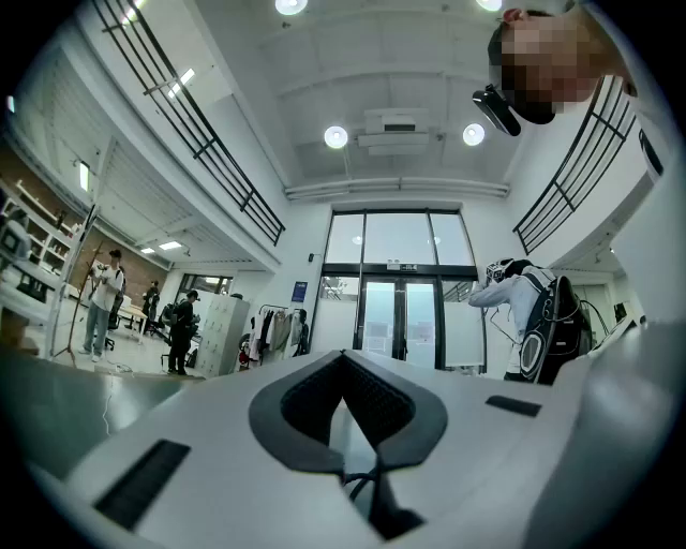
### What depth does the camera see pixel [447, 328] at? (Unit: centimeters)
About 301.8 centimeters.

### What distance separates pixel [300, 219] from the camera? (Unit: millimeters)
About 4600 millimeters.

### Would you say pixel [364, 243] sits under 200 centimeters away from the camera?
No.

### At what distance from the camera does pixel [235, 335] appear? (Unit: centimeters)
About 315.2 centimeters.

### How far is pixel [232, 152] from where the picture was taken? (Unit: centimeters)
About 246.3 centimeters.

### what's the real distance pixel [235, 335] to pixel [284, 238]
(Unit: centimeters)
About 277.3 centimeters.

